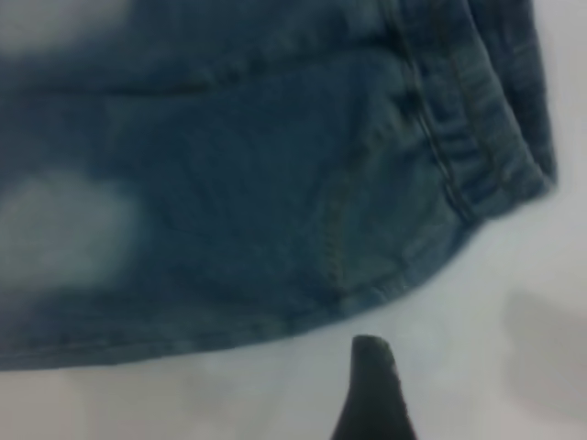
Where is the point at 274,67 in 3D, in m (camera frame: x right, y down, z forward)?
(-0.009, -0.104, 0.368)

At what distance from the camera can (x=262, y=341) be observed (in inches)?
14.21

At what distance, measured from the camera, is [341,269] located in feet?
1.115

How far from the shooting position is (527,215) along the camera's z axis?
0.299 metres

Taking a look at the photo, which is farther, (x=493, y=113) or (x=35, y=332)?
(x=35, y=332)

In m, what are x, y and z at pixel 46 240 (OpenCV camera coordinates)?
(-0.183, 0.012, 0.425)

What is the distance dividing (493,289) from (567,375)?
5.5cm

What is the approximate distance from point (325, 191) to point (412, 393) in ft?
0.426

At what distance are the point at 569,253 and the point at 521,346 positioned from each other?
54 millimetres

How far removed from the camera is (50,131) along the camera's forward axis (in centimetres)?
42.9

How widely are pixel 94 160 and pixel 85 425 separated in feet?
0.634

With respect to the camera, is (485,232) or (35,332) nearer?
(485,232)

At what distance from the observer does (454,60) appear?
0.317m

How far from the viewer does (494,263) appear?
305mm

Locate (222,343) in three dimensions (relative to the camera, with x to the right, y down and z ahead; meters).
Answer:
(-0.044, 0.079, 0.372)

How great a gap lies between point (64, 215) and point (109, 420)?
153 millimetres

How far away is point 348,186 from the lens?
1.117ft

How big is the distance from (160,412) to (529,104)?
0.303 metres

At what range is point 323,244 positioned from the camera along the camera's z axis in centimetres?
34.6

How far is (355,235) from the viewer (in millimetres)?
337
